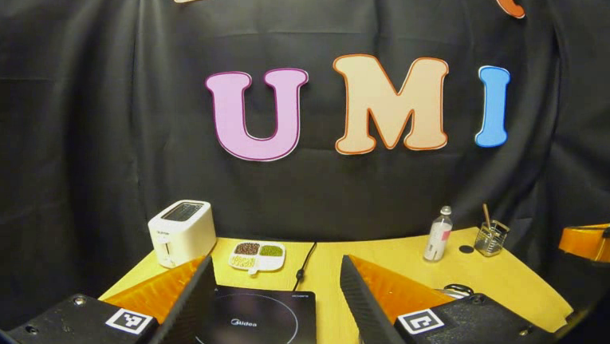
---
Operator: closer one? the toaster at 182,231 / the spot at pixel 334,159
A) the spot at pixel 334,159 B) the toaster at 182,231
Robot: B
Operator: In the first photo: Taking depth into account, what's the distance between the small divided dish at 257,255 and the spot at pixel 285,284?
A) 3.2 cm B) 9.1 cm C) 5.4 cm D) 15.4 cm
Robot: D
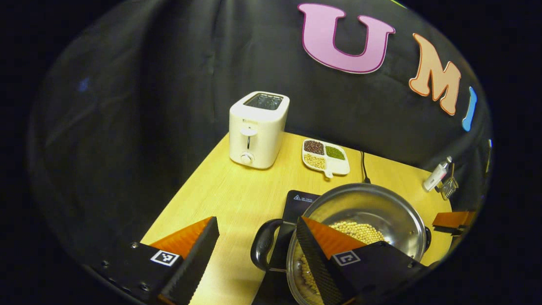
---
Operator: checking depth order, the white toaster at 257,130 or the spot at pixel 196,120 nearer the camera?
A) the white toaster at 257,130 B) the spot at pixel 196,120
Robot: A
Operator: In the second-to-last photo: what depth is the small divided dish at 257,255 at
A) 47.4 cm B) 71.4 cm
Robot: B
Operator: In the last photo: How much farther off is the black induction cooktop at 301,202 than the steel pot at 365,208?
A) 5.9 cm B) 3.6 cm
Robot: A
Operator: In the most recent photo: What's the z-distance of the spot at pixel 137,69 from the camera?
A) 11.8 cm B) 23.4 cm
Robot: B
